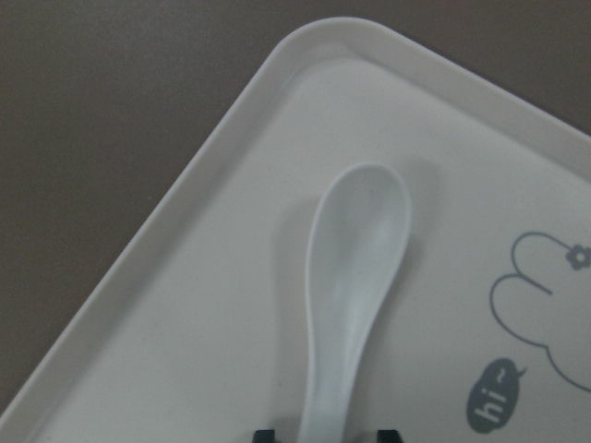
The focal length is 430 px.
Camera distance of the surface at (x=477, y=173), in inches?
Its depth is about 6.9 inches.
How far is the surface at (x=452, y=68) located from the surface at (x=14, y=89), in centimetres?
~18.6 centimetres
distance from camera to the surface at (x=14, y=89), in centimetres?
The camera is 18.3 centimetres from the surface at (x=14, y=89).
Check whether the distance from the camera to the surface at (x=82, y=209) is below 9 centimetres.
nope
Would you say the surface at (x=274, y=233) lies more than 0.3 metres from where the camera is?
nope
